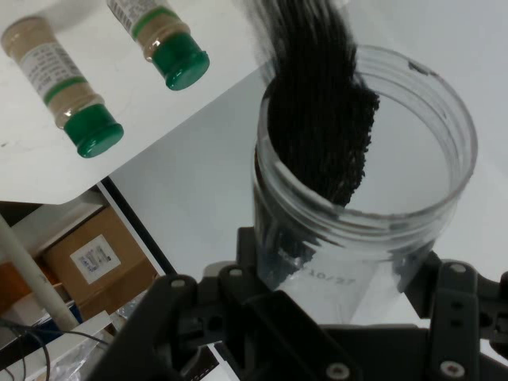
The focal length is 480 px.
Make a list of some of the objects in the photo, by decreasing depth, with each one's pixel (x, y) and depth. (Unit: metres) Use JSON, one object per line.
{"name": "brown cardboard box", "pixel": [100, 264], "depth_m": 1.244}
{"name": "green-capped spice bottle", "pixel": [76, 109], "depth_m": 0.334}
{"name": "green-capped spice bottle", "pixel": [166, 41], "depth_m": 0.326}

